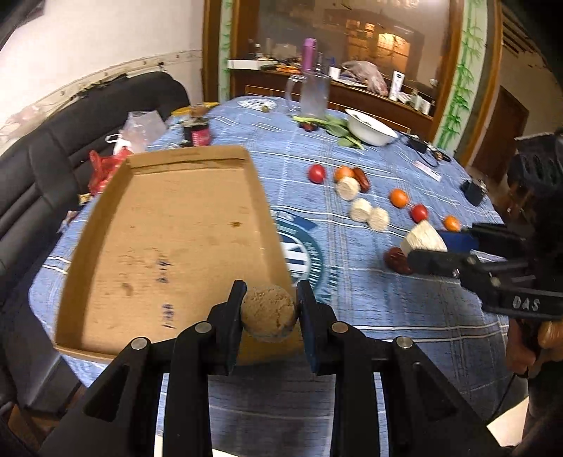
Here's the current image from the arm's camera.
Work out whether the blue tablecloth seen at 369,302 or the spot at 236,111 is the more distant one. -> spot at 236,111
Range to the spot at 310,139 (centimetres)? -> 46.2
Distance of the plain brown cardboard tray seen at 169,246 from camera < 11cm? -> No.
